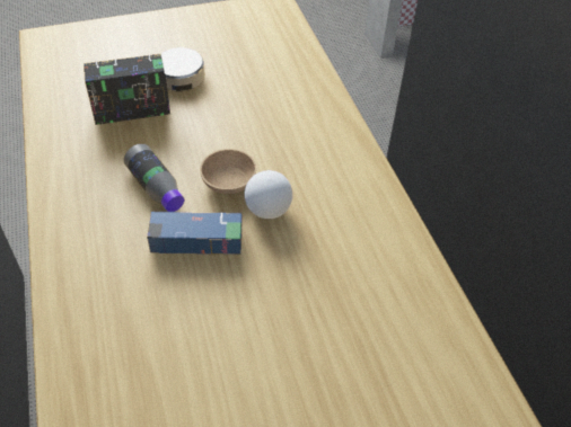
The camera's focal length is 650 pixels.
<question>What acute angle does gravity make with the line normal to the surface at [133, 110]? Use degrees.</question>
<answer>90</answer>
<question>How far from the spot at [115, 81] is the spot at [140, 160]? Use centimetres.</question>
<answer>14.6</answer>
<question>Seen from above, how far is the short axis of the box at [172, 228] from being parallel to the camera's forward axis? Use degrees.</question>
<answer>0</answer>
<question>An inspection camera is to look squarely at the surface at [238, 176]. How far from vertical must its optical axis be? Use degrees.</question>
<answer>1</answer>
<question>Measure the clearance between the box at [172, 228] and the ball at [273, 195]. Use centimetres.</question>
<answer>1.7</answer>
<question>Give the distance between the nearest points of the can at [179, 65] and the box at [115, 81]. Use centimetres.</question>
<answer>1.1</answer>
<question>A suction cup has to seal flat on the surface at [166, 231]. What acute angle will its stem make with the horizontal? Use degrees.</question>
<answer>89</answer>
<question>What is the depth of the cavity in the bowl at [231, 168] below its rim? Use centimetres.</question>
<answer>2.3</answer>
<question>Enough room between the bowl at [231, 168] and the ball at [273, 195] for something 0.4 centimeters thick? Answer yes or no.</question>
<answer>Yes.</answer>
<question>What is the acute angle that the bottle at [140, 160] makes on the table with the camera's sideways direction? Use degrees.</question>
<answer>54</answer>
